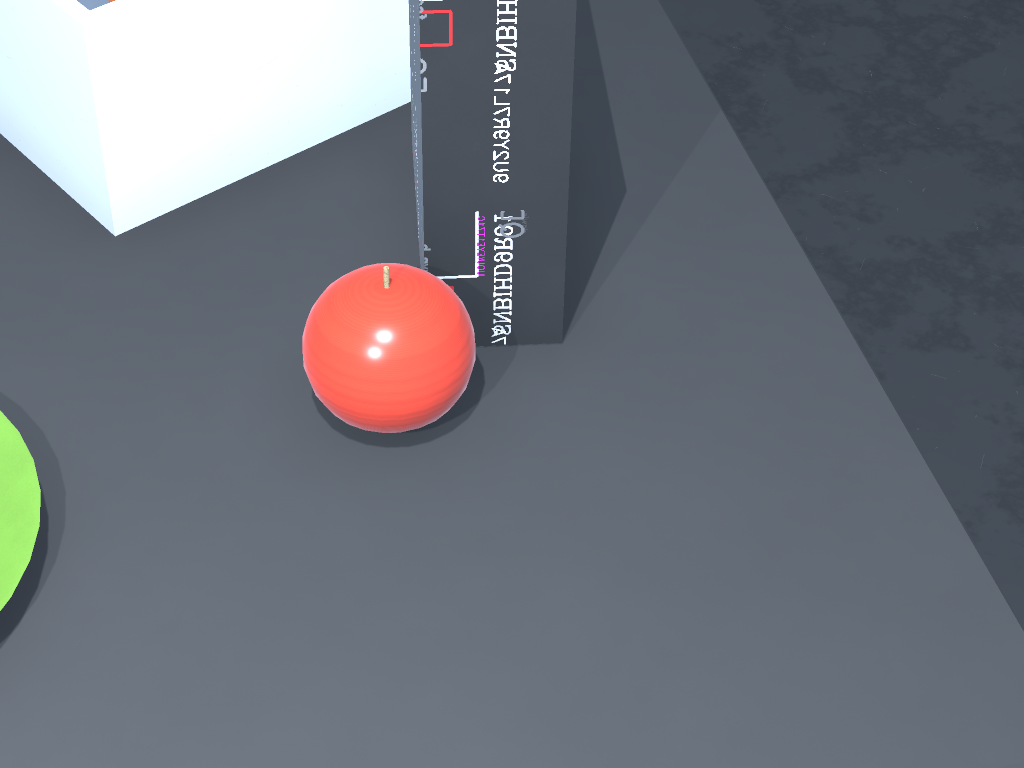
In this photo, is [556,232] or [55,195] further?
[55,195]

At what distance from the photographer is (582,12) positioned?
3.693 feet

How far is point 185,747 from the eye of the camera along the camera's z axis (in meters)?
0.74

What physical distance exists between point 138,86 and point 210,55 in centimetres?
4.0

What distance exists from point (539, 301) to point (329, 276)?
11.4 cm

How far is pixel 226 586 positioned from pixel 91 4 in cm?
45.1

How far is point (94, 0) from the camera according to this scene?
112.2 cm

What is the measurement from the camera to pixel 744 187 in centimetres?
100.5

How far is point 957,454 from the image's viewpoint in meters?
2.08

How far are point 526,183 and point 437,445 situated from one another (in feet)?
0.39

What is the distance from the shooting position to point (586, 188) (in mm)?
1003

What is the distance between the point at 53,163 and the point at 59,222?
0.03 meters

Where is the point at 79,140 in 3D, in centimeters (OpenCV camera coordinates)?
(-20.8, -11.7, 95.0)

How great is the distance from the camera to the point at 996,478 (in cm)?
205.2

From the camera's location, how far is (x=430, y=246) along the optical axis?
0.87 m

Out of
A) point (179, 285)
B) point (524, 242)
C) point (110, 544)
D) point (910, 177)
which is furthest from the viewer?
point (910, 177)

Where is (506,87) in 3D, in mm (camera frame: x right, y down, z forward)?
(-2, -122, 816)

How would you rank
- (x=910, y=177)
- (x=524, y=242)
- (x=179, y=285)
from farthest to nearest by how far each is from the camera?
(x=910, y=177) → (x=179, y=285) → (x=524, y=242)

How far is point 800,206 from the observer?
2.39m

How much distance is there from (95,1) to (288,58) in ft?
0.64

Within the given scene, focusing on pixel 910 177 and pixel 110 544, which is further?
pixel 910 177

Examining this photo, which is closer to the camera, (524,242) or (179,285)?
(524,242)

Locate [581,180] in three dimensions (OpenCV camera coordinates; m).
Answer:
(0.035, -0.104, 1.008)
